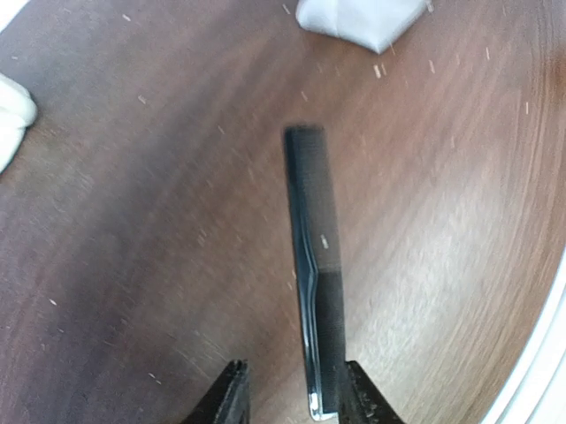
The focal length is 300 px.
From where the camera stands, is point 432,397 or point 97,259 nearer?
point 432,397

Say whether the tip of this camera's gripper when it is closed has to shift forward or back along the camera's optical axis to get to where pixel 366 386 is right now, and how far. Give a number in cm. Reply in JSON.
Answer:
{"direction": "back", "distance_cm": 2.0}

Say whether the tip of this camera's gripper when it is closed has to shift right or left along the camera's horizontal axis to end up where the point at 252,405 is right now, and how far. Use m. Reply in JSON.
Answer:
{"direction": "left", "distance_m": 0.023}

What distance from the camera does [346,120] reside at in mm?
174

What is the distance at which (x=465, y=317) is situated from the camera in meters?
0.151

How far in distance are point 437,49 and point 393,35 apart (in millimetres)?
41

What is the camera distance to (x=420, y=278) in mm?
157

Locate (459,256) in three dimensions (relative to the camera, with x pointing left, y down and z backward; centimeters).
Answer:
(-10.1, 2.1, -15.7)

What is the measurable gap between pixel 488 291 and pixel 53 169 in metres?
0.320

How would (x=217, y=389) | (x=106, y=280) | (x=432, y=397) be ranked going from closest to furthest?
1. (x=217, y=389)
2. (x=432, y=397)
3. (x=106, y=280)

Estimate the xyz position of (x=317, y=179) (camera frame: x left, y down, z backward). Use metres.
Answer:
(-0.016, -0.023, -0.168)

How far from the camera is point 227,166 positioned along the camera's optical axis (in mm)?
172

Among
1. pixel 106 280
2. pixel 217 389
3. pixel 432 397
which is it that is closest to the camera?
pixel 217 389

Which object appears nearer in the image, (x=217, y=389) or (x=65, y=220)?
(x=217, y=389)

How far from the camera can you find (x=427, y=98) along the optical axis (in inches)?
6.89

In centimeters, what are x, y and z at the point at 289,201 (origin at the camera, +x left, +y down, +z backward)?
(0.1, -1.1, -16.7)

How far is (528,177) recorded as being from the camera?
0.534 feet

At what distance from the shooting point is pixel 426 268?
0.157 meters

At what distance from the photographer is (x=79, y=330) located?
0.159 meters

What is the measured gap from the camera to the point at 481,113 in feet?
0.564

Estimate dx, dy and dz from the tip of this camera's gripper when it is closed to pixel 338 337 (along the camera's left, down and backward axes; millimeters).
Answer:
(-25, 11, -60)

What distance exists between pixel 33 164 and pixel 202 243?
17.7cm

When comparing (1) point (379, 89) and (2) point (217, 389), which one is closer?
(2) point (217, 389)

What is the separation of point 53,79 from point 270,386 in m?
0.315

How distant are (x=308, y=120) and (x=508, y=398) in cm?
22.9

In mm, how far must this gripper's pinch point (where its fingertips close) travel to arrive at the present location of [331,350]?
65

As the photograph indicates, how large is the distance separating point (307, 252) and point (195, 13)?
212 mm
